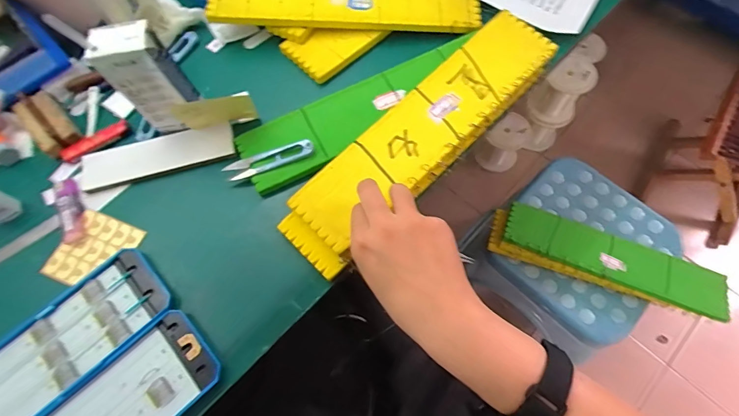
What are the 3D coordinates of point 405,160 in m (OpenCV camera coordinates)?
(0.038, -0.051, 0.417)

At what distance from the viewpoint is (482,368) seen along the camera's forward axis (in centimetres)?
29.0

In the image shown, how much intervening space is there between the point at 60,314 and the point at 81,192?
12.8cm

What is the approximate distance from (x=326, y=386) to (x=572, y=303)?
439 mm

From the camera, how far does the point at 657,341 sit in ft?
3.556

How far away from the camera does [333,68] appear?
1.632 ft

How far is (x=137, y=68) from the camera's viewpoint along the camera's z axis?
0.365m

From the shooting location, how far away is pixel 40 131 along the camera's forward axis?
1.415ft

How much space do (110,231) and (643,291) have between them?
0.749m

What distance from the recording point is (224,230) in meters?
0.426

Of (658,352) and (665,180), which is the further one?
(665,180)

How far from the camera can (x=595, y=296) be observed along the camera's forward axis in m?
0.665

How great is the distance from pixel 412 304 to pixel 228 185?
253mm

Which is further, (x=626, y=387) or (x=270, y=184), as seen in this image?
(x=626, y=387)

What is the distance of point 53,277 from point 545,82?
1222mm

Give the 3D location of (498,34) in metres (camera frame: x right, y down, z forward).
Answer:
(0.152, -0.204, 0.461)

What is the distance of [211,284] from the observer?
407 mm

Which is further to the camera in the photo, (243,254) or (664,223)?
(664,223)

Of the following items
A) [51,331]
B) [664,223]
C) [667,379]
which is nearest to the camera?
[51,331]

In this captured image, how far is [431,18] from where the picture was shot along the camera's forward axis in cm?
50.6

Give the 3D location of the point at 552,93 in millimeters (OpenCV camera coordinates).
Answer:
(539, -338, 1153)

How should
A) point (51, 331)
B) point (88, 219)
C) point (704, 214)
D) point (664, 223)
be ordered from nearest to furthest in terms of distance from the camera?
point (51, 331) → point (88, 219) → point (664, 223) → point (704, 214)

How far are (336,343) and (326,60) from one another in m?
0.386
